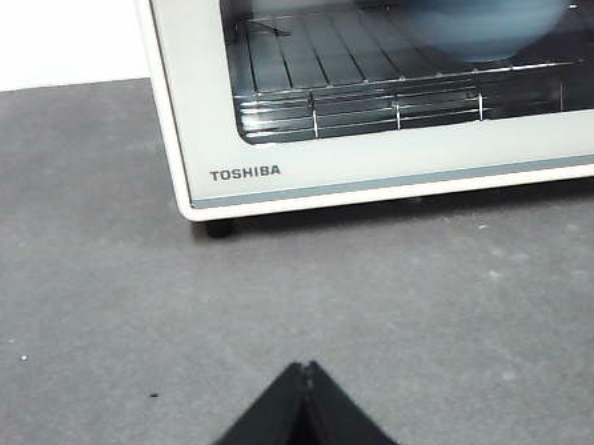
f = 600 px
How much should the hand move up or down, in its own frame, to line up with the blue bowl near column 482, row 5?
up: 8.4 cm

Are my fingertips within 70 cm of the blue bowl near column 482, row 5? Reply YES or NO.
YES

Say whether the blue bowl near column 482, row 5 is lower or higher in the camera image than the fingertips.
higher

